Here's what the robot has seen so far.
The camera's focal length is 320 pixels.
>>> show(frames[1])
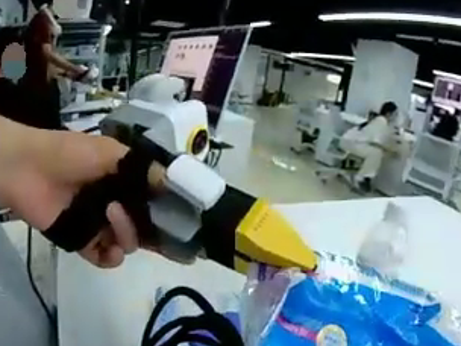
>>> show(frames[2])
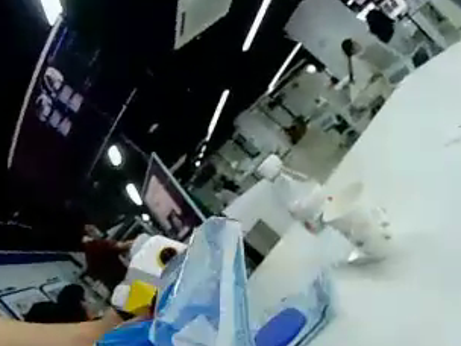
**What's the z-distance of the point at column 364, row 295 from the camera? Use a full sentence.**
From the viewpoint of this photo, the point at column 364, row 295 is 1.0 ft away.

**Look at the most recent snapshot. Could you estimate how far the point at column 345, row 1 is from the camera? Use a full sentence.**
The point at column 345, row 1 is at a depth of 16.4 ft.

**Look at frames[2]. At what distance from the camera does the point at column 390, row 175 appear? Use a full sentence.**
The camera depth at the point at column 390, row 175 is 1.7 ft.

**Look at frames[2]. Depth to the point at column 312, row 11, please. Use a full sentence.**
Relative to the camera, the point at column 312, row 11 sits at a depth of 17.2 ft.

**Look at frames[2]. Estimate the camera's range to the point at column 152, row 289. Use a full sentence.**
The distance between the lens and the point at column 152, row 289 is 0.7 ft.

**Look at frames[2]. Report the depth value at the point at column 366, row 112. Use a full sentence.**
The estimated depth of the point at column 366, row 112 from the camera is 11.6 ft.

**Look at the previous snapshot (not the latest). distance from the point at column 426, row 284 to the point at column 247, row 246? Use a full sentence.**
The point at column 247, row 246 lies at a distance from the point at column 426, row 284 of about 1.6 ft.

